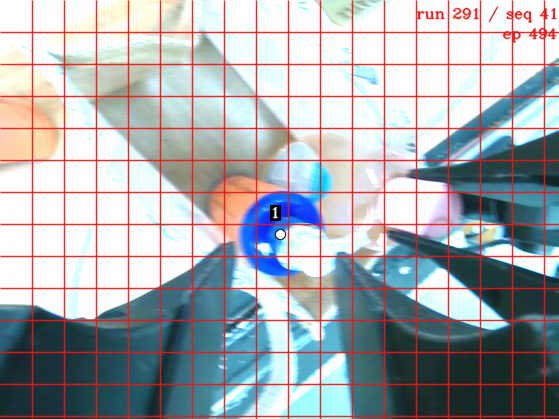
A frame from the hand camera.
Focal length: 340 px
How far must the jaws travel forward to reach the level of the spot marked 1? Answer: Along the tool axis, the spot marked 1 sits beyond the tool tip by 34 millimeters.
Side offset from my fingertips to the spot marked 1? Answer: The arm's lateral step to align the jaws with the spot marked 1 is 2 millimeters left.
